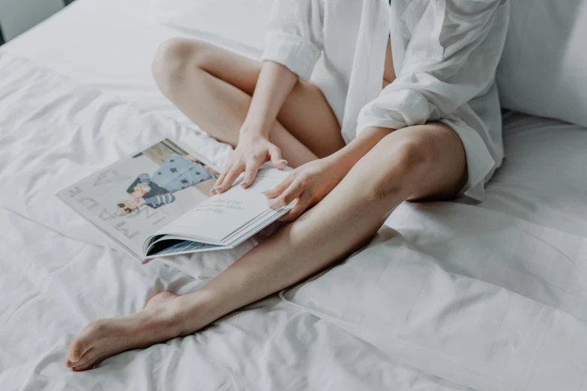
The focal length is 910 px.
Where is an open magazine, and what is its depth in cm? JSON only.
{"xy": [172, 202], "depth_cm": 156.8}
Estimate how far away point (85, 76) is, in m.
1.991
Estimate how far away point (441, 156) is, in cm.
146.8
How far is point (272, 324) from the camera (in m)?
1.367
